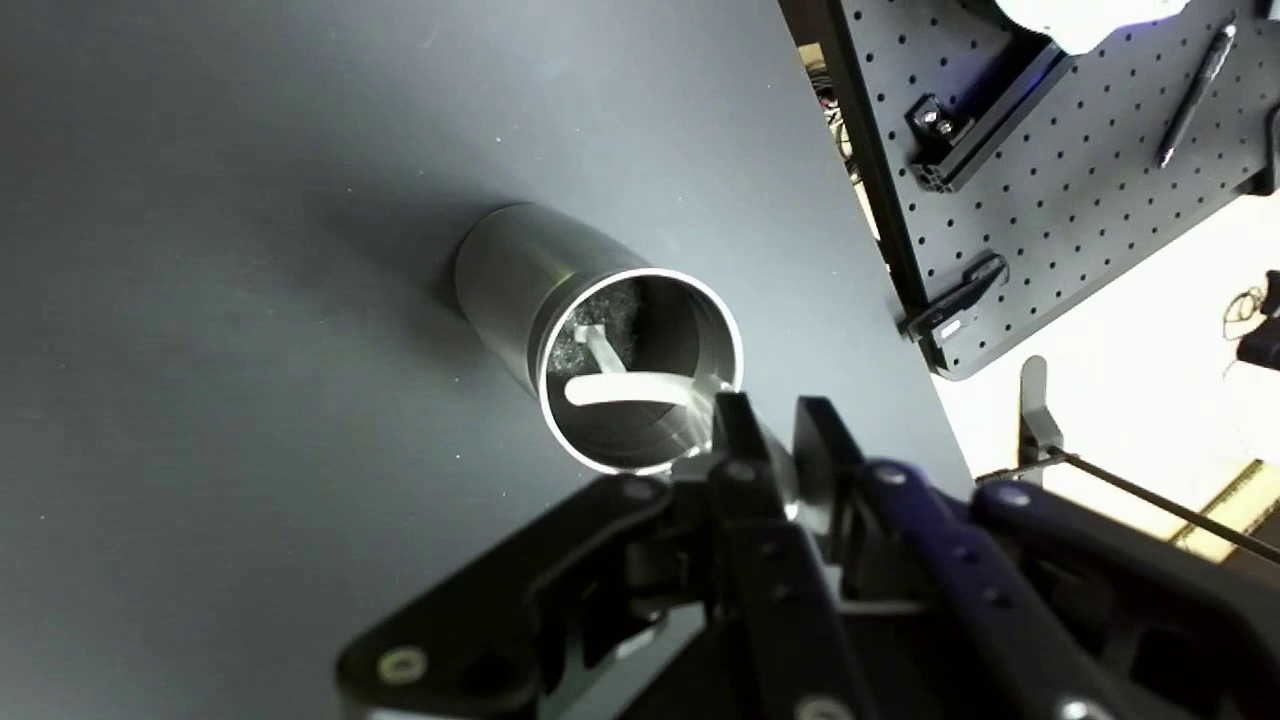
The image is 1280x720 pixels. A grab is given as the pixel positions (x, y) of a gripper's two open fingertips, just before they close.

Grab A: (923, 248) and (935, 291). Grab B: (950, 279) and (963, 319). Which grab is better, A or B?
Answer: B

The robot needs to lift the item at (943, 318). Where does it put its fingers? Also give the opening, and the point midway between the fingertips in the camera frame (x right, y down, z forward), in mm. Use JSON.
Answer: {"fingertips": [[903, 303], [928, 354]], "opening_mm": 57, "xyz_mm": [228, -28, 614]}

